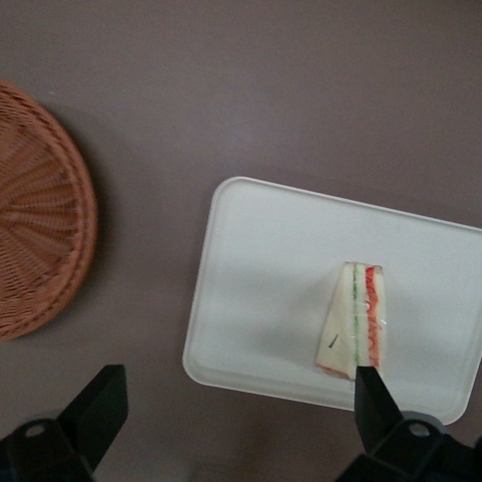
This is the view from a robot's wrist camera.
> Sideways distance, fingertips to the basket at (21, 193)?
277 millimetres to the left
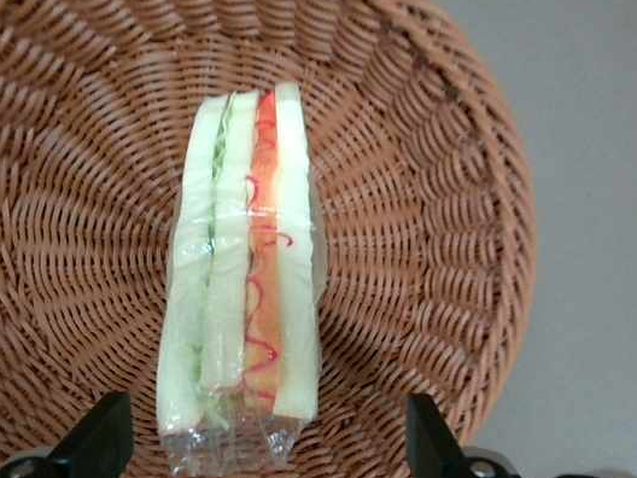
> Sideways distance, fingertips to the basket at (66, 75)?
105 millimetres to the left
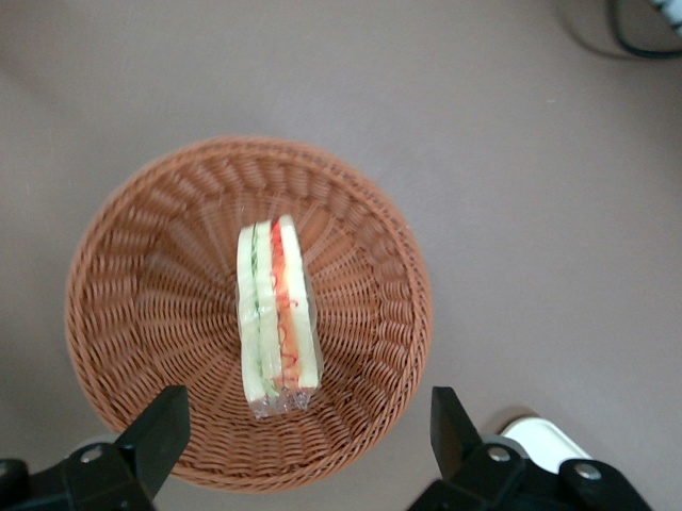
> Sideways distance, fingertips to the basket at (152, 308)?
158 millimetres to the left
